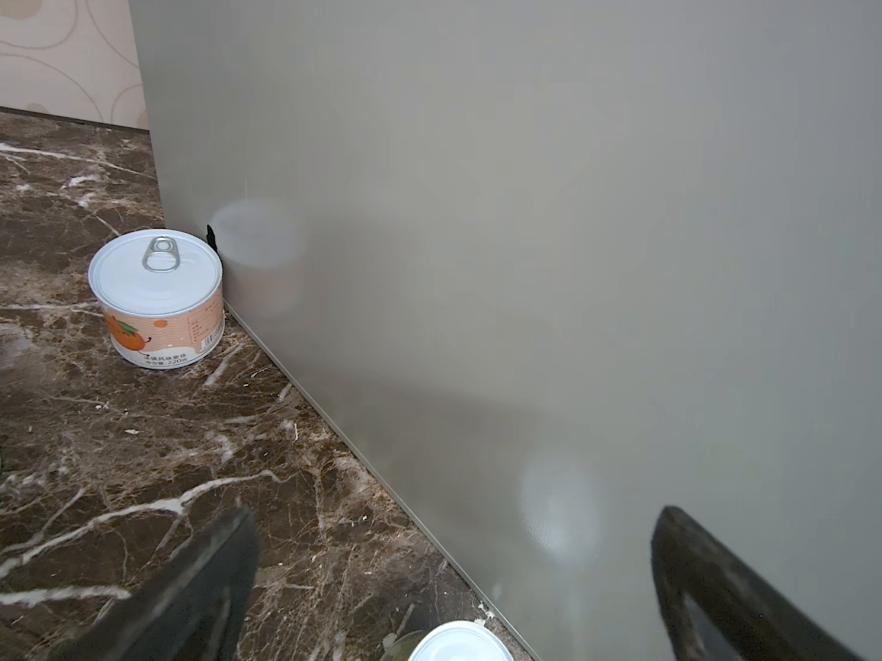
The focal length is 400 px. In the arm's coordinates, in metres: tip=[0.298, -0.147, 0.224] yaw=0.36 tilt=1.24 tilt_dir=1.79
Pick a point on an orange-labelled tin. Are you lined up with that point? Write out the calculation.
Orange-labelled tin: pixel (156, 301)
Where the gripper would land if lowered vertically: (315, 639)
Gap right in the picture ≈ -0.146 m
Gap up in the picture ≈ 0.157 m
Picture right, in the arm's axes = (cos(yaw), sin(yaw)) = (cos(0.36), sin(0.36)) = (0.936, 0.352)
Picture up, in the arm's axes = (-sin(yaw), cos(yaw)) = (-0.352, 0.936)
Move = gap right × picture right + gap up × picture up = -0.146 × (0.936, 0.352) + 0.157 × (-0.352, 0.936) = (-0.192, 0.096) m
Goal = tip + move = (0.298, -0.147) + (-0.192, 0.096) = (0.106, -0.051) m
Distance to move = √((-0.192)² + 0.096²) = 0.215 m
Lined up (within 0.02 m)? 0.215 ≥ 0.02, so no
